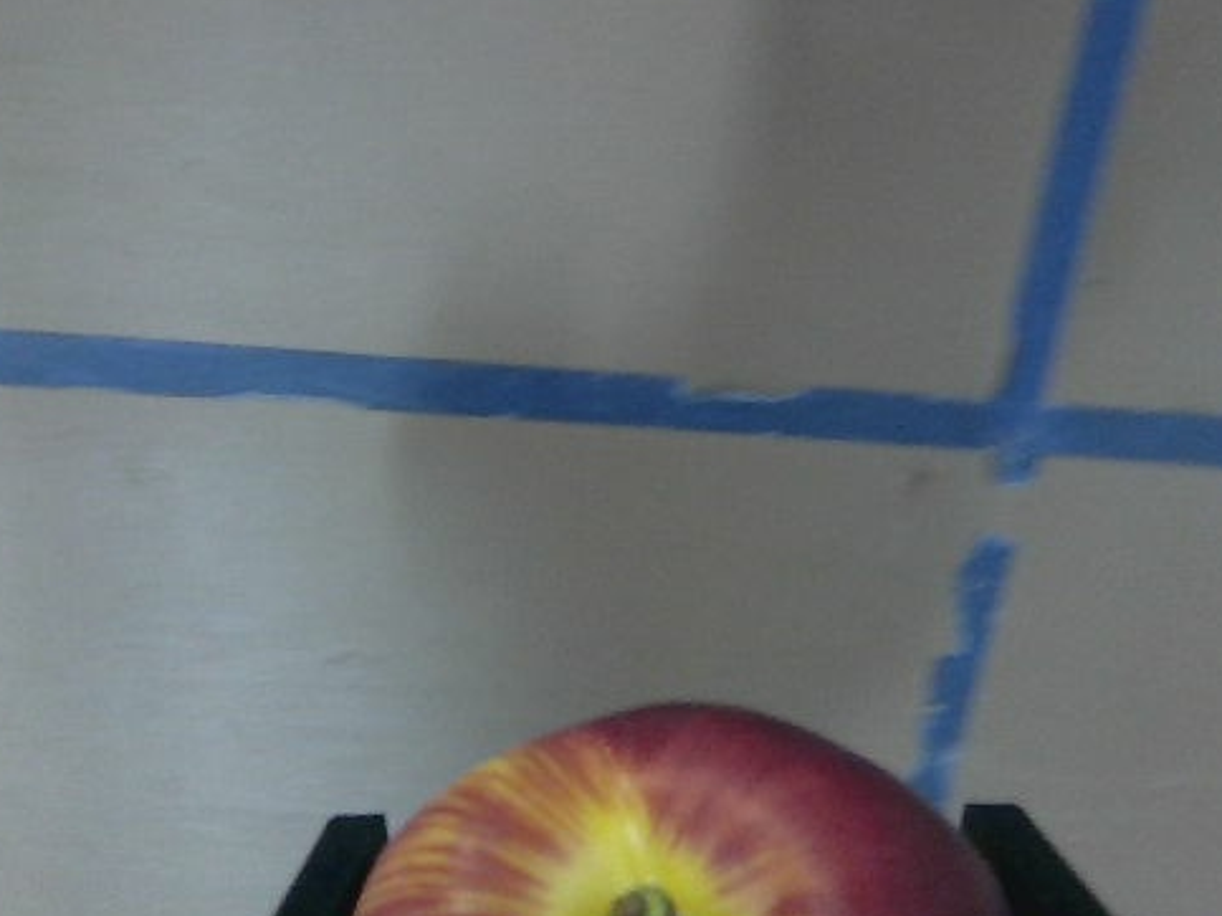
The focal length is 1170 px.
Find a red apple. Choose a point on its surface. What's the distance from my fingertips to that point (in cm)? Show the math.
Where the fingertips would meet: pixel (667, 850), depth ≈ 16.0 cm
Red apple: pixel (674, 866), depth ≈ 12.4 cm
Ahead = object depth - fingertip depth = 12.4 - 16.0 = -3.6 cm
Right of the fingertips ≈ -0.2 cm
Down from the fingertips ≈ -1.1 cm
Distance = √(ahead² + right² + down²) = √((-3.6)² + (-0.2)² + (-1.1)²) = 3.8 cm
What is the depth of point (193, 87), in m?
0.20
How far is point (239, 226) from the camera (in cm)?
20.3
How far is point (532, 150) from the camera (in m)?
0.20
